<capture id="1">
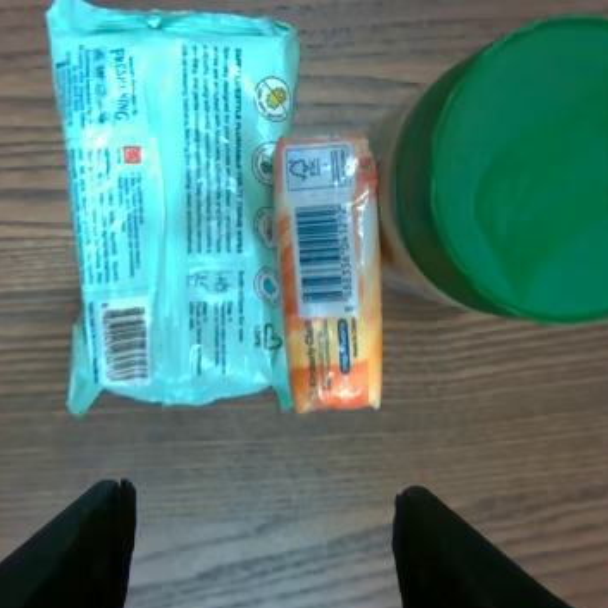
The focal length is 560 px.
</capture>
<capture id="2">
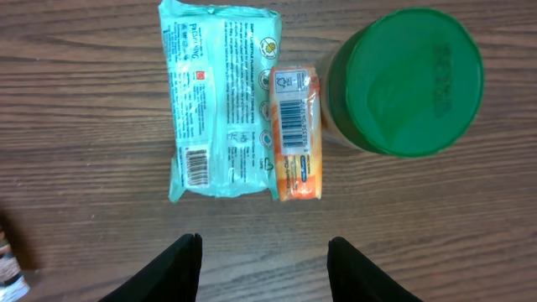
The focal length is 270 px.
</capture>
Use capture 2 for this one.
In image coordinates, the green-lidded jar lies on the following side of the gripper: right.
